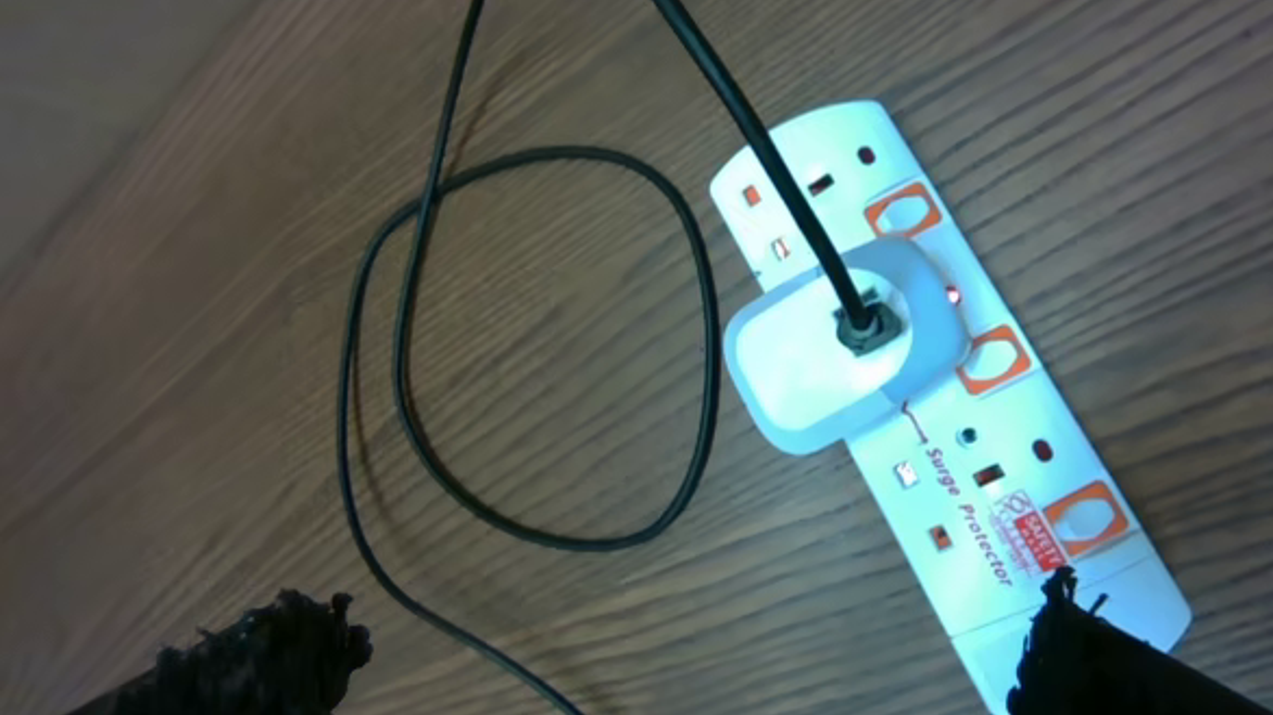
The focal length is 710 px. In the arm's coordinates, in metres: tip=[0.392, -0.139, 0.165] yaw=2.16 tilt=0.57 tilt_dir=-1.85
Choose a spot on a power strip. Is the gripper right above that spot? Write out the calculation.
Power strip: pixel (991, 485)
Going straight down, the gripper lands at: (866, 483)
Error right in the image ≈ 0.039 m
Error up in the image ≈ 0.002 m
Image right, in the arm's axes = (cos(yaw), sin(yaw)) = (cos(2.16), sin(2.16)) = (-0.556, 0.831)
Image up, in the arm's axes = (-sin(yaw), cos(yaw)) = (-0.831, -0.556)
Move = error right × image right + error up × image up = 0.039 × (-0.556, 0.831) + 0.002 × (-0.831, -0.556) = (-0.023, 0.031) m
Goal = tip + move = (0.392, -0.139) + (-0.023, 0.031) = (0.369, -0.108) m
Distance to move = √((-0.023)² + 0.031²) = 0.039 m
Lined up (within 0.02 m)? 0.039 ≥ 0.02, so no
